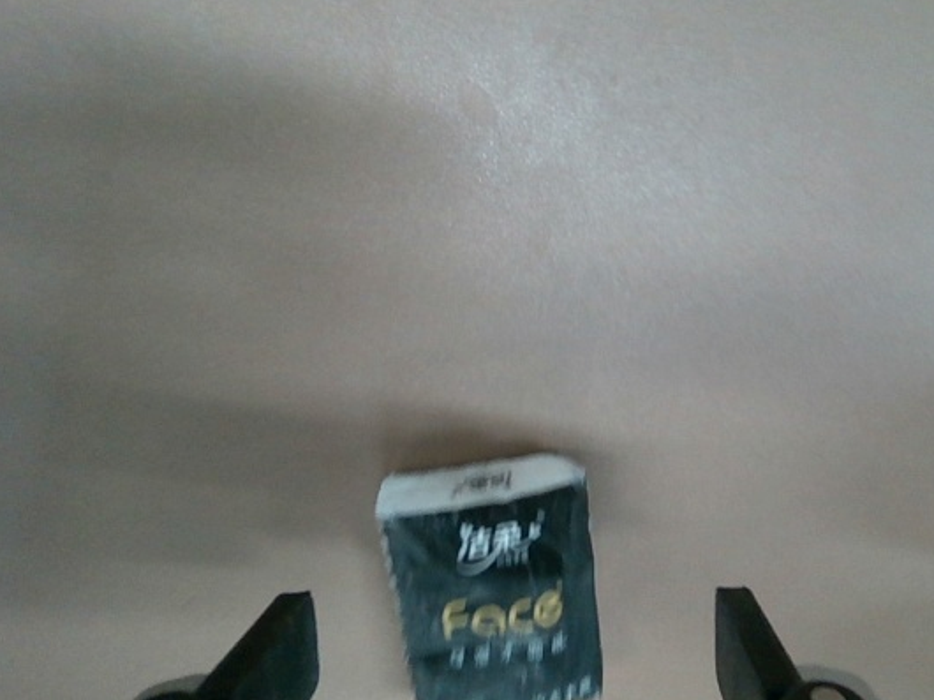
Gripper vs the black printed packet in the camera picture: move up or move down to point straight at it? up
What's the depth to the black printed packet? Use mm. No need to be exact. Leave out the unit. 168
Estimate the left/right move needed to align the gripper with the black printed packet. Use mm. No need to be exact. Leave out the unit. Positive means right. -7
